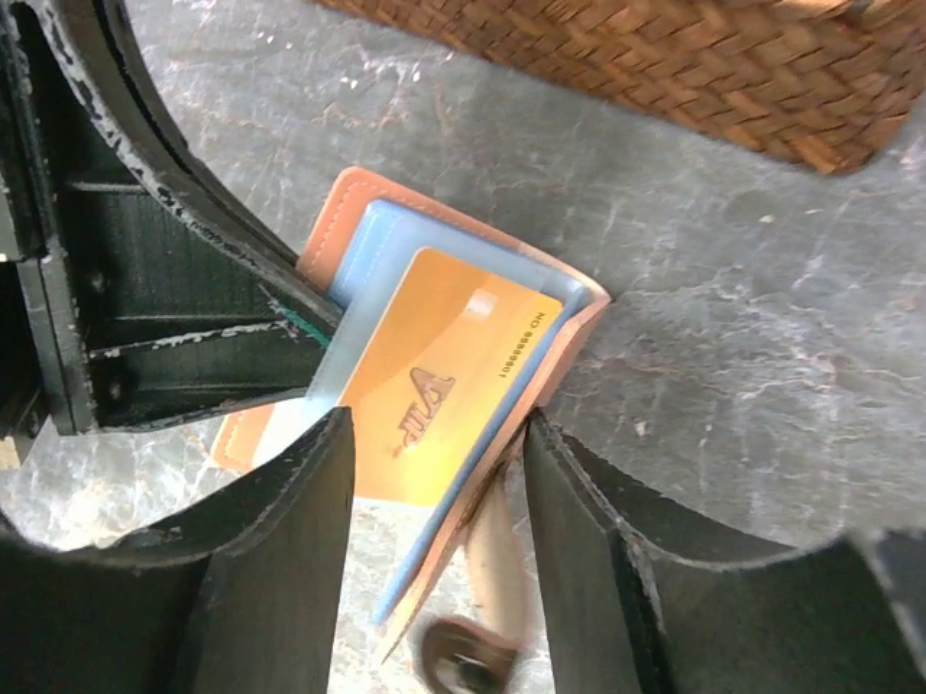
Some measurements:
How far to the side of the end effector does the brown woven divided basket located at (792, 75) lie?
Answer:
right by 8.4 centimetres
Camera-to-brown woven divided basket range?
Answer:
about 14.8 centimetres
